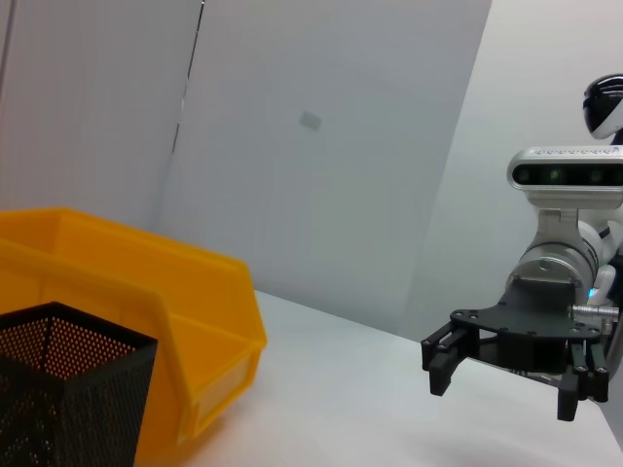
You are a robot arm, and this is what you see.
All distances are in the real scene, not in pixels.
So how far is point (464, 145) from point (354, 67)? Approximately 61.4 in.
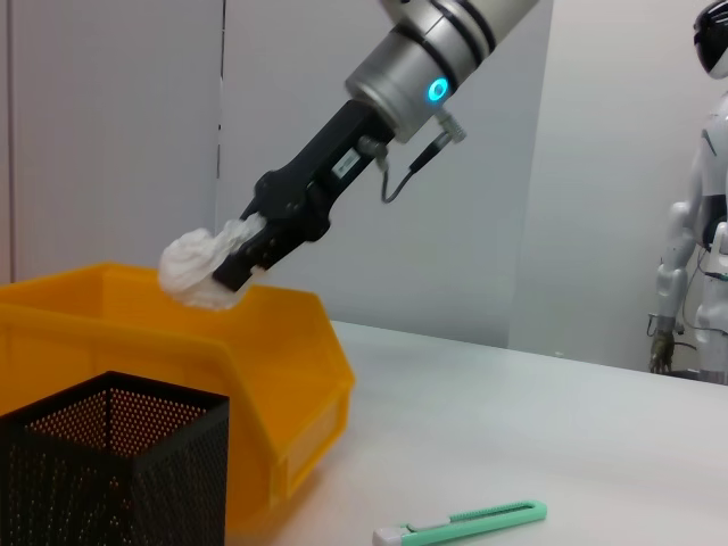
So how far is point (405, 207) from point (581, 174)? Approximately 61.7 in.
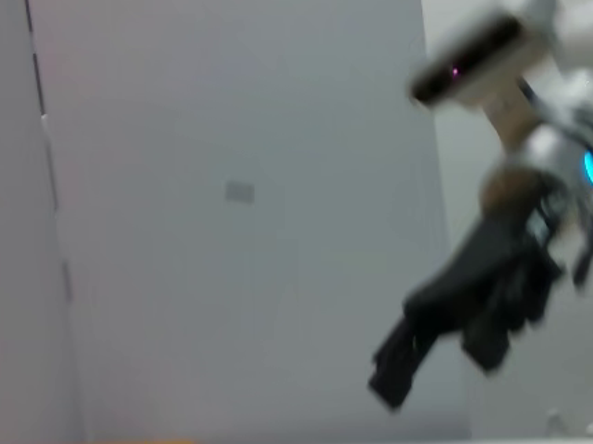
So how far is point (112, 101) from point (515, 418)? Approximately 70.9 in.
